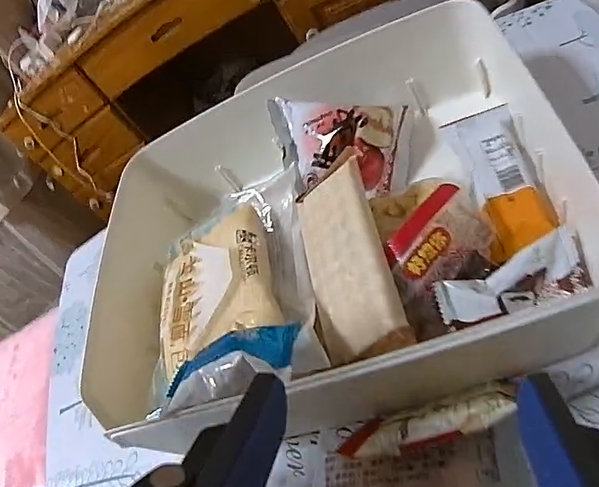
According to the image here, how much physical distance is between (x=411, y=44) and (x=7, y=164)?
4.486 feet

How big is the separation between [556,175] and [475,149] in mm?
81

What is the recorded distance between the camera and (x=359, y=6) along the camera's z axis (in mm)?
1014

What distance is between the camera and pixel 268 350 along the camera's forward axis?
233 mm

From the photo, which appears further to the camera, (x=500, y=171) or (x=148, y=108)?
(x=148, y=108)

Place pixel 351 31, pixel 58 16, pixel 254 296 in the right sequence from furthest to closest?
pixel 58 16, pixel 351 31, pixel 254 296

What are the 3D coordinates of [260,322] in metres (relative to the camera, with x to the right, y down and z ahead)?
(-0.023, 0.044, 0.270)

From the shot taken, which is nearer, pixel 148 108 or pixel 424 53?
pixel 424 53

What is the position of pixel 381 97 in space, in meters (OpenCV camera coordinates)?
(0.062, -0.116, 0.364)

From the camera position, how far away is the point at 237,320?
27.9 centimetres

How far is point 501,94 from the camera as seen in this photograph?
313 millimetres

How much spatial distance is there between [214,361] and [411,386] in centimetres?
9.6

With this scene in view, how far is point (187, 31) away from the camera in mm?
1031

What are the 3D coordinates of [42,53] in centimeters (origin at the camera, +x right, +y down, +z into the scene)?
(-77.2, -53.8, 117.9)

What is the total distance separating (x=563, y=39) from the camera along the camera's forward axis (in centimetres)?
34.7

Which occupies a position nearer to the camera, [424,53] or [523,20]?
[424,53]

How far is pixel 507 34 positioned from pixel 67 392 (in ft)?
1.804

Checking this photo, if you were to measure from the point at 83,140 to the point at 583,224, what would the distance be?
1.298m

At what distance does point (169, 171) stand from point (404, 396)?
0.972ft

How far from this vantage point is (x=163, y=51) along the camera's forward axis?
1064 mm

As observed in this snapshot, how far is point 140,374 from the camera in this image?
331mm

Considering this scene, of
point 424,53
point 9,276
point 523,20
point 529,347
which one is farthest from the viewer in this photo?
point 9,276

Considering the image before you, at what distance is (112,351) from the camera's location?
1.046 feet
